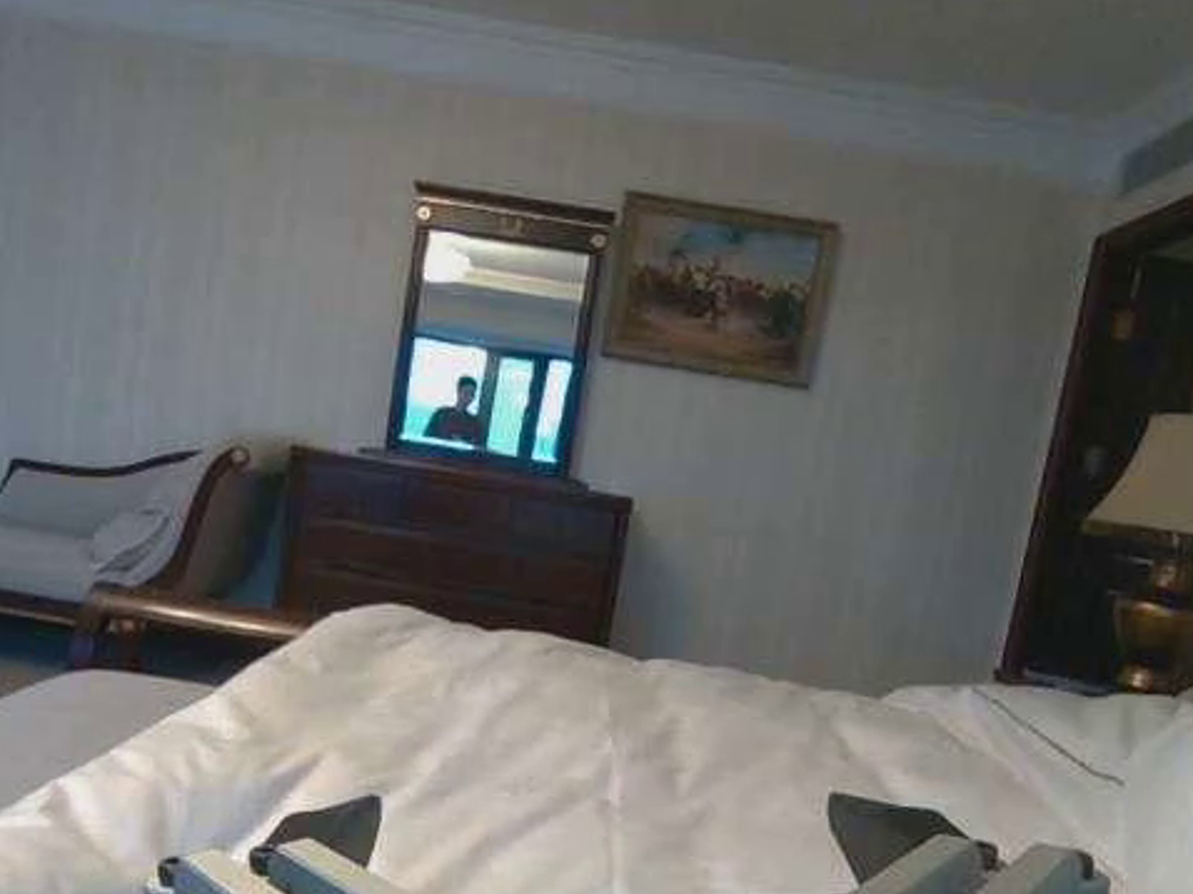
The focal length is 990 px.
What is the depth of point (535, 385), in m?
3.719
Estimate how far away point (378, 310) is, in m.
3.716
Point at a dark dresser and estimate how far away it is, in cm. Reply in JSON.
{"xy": [457, 540], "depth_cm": 333.7}
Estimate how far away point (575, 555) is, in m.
3.336
